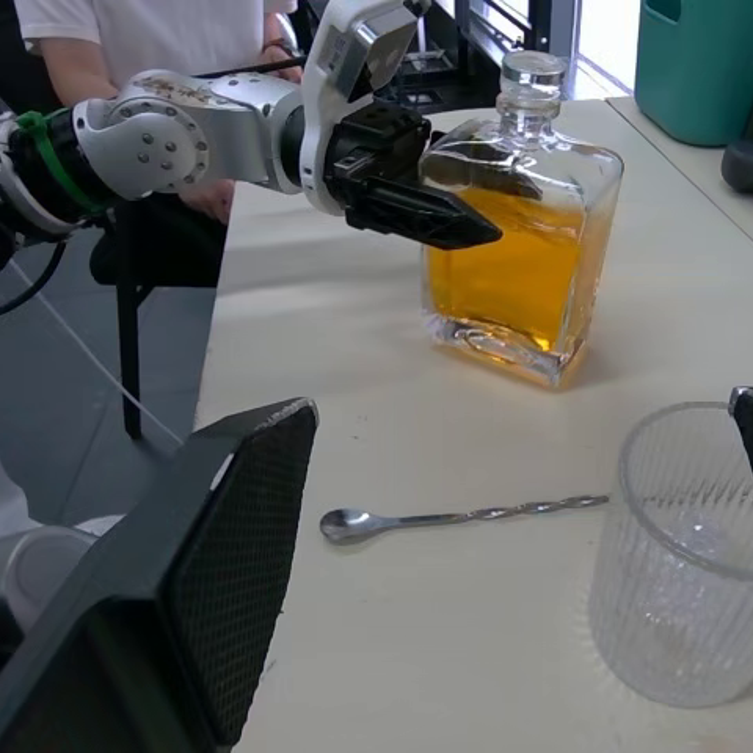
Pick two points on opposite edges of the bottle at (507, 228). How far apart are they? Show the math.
Actual size ≈ 16.2 cm
Edges: (479, 358), (547, 53)
Size in the image = √((547 − 479)² + (358 − 53)²) = 312 px
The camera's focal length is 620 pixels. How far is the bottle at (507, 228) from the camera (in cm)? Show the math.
Depth = focal length × actual size / size in the image = 620 × 16.2 / 312 = 32.2 cm
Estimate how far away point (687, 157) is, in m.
0.582
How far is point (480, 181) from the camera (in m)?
0.300
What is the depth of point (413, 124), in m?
0.328
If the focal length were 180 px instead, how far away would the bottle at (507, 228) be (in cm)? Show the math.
Depth = focal length × actual size / size in the image = 180 × 16.2 / 312 = 9.3 cm
